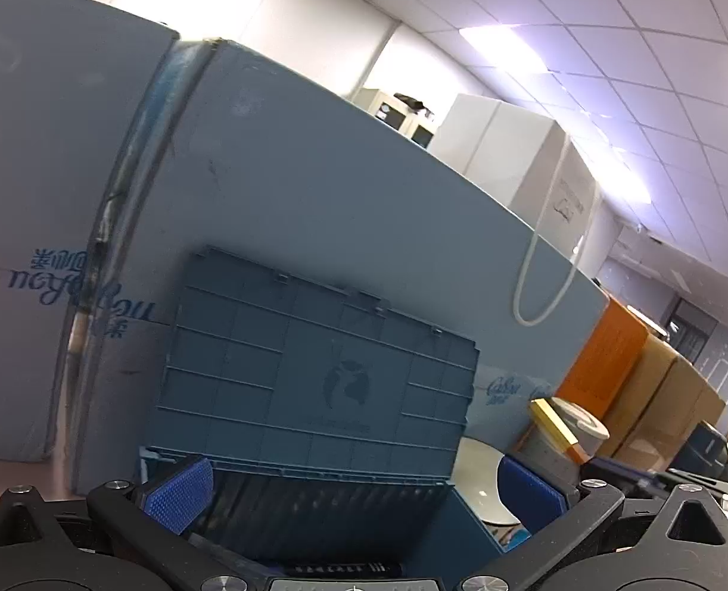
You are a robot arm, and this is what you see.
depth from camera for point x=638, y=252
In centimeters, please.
about 541 cm
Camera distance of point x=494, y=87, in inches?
about 161 in
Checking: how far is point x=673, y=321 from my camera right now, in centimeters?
about 535 cm
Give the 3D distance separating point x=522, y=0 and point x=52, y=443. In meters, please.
about 3.17 m
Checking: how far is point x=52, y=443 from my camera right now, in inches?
about 9 in
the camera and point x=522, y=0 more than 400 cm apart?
no
